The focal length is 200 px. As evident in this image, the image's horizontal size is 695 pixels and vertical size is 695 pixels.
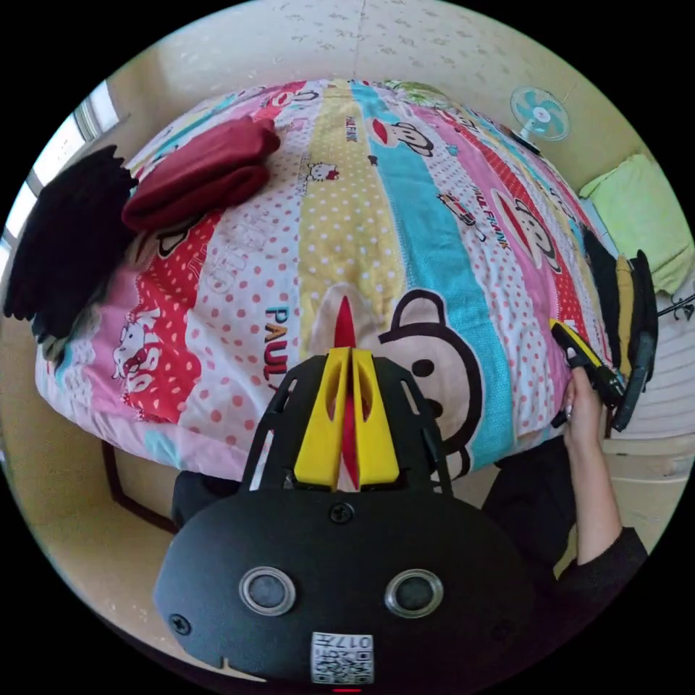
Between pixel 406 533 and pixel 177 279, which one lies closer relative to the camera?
pixel 406 533

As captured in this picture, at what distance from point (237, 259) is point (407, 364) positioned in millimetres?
205

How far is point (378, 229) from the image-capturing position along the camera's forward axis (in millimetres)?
217

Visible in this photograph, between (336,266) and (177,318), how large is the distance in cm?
17.4

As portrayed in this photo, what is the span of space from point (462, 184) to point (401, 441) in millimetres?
461

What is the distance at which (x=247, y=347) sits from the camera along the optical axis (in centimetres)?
17.0

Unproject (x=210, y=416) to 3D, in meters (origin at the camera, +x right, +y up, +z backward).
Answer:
(-0.124, -0.056, -0.153)

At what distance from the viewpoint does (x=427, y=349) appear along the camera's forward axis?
184 mm

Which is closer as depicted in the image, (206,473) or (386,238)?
(206,473)

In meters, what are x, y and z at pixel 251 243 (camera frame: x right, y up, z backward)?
(-0.109, 0.122, -0.193)

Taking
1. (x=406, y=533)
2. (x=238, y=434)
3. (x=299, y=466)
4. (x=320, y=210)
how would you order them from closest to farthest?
(x=406, y=533) → (x=299, y=466) → (x=238, y=434) → (x=320, y=210)

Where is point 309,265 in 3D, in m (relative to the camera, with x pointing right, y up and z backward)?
(-0.041, 0.090, -0.195)

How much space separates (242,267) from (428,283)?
200 millimetres

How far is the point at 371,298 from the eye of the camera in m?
0.196

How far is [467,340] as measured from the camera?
0.191 metres

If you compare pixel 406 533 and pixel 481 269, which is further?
pixel 481 269

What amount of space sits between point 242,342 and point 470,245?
31.1 centimetres

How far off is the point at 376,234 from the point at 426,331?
0.422ft

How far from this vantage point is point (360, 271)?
0.201 m

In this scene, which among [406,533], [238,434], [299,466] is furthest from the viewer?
[238,434]

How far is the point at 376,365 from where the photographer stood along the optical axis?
10.8 centimetres

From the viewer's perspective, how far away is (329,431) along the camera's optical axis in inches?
2.92

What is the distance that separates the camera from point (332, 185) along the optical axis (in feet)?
0.742
